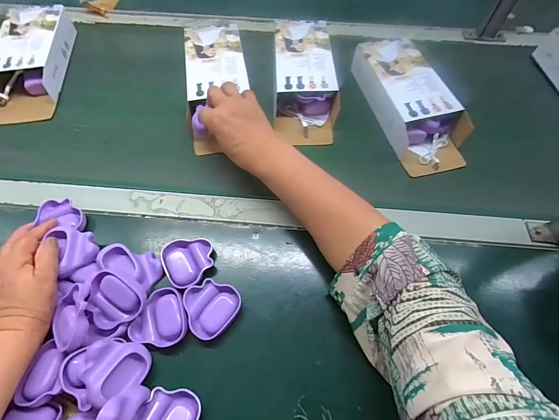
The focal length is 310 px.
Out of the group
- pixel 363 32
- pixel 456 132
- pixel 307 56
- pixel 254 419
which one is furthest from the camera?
pixel 363 32

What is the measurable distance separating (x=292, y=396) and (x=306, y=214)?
0.197 m

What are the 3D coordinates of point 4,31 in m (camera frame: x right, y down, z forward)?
(-0.476, -0.309, 0.532)

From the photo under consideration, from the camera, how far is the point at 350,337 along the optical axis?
0.344 m

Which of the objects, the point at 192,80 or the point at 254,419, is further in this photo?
the point at 192,80

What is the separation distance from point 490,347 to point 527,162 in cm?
37.6

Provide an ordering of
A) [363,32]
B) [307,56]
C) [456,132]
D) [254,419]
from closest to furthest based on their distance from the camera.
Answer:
[254,419], [456,132], [307,56], [363,32]

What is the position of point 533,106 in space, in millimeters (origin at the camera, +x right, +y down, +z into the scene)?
(409, -166, 495)

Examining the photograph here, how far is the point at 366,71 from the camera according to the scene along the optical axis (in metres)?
0.496

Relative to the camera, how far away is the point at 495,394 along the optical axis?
0.199 meters

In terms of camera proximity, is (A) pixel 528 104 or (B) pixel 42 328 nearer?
(B) pixel 42 328

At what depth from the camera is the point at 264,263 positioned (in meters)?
0.392

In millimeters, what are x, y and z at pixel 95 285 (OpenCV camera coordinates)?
(-206, 84, 343)

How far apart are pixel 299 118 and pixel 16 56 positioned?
0.471 m

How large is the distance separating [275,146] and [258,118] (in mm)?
46

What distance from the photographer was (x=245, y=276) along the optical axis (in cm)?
38.2

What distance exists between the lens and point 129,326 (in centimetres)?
34.7

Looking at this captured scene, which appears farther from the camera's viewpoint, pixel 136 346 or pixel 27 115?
pixel 27 115

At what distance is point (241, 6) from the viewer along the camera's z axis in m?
0.692

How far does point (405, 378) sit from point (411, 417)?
26mm

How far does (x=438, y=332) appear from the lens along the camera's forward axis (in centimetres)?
24.6

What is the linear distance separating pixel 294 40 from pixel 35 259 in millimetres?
484

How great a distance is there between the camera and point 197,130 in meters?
0.448
